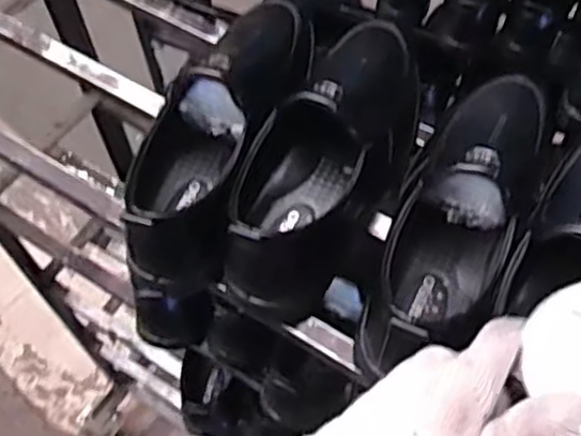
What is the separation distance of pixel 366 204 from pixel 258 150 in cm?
9.7

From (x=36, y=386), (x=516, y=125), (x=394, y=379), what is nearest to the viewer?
(x=394, y=379)

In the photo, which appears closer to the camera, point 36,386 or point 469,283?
point 469,283

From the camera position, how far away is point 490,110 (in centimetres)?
59.3

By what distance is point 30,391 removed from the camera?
1.688 meters

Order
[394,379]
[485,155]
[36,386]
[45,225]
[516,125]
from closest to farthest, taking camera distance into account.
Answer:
[394,379]
[485,155]
[516,125]
[36,386]
[45,225]

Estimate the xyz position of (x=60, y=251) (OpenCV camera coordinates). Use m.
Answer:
(-0.273, 0.039, 0.889)

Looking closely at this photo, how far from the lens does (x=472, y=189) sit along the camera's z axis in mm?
541

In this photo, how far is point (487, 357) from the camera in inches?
16.40

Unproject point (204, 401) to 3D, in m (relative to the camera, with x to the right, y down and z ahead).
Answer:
(-0.113, 0.242, 0.990)

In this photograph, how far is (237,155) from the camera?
563 millimetres

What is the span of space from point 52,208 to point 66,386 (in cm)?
48.6

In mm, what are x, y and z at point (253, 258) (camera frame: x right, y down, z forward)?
(-26, 29, 524)

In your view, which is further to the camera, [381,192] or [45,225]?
[45,225]

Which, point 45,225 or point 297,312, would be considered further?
point 45,225

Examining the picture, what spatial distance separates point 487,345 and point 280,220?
8.67 inches

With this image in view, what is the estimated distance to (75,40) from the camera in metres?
0.924

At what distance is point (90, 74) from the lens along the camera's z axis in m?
0.713

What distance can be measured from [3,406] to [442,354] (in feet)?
4.891

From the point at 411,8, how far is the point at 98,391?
1.116 metres

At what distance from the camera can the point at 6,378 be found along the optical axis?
5.551 feet

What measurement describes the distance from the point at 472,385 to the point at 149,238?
0.254m

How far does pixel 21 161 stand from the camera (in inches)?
26.63
